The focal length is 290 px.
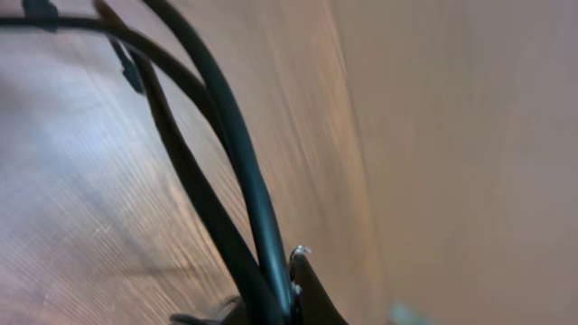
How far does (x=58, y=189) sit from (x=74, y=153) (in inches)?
1.41

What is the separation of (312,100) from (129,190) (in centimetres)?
31.3

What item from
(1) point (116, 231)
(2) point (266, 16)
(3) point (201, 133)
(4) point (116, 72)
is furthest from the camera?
(2) point (266, 16)

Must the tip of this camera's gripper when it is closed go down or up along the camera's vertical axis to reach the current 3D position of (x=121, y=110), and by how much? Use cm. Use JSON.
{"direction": "up", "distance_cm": 8.7}

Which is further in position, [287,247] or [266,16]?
[287,247]

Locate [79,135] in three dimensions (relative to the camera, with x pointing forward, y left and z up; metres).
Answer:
(0.276, 0.200, 0.026)

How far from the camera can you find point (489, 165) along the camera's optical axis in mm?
491

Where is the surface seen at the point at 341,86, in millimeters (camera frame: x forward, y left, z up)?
(553, -97, 145)

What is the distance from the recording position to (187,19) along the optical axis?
32.7cm

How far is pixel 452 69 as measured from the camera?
43.6cm

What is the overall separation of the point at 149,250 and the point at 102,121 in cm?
15.9

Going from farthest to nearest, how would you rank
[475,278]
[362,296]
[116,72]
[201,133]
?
1. [362,296]
2. [475,278]
3. [201,133]
4. [116,72]

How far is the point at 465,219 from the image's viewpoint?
592 mm

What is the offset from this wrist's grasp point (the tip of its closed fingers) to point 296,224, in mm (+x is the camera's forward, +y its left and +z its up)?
(443, -13, -79)

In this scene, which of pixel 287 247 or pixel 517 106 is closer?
pixel 517 106

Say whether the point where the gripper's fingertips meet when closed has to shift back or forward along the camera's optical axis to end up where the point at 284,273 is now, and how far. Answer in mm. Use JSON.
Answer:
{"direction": "back", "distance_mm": 23}

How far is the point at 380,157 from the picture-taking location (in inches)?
25.05

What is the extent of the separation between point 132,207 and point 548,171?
1.888 feet

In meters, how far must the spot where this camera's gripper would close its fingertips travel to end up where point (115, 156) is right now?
0.277

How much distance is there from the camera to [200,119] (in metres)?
0.362

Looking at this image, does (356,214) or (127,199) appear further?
(356,214)

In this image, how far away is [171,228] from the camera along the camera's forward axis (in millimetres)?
363

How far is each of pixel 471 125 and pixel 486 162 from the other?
0.073 meters

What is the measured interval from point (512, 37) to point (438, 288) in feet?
2.197

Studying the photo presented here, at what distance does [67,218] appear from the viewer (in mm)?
283

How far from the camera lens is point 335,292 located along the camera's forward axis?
2.276 feet

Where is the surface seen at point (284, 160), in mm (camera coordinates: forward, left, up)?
(482, 10, 5)
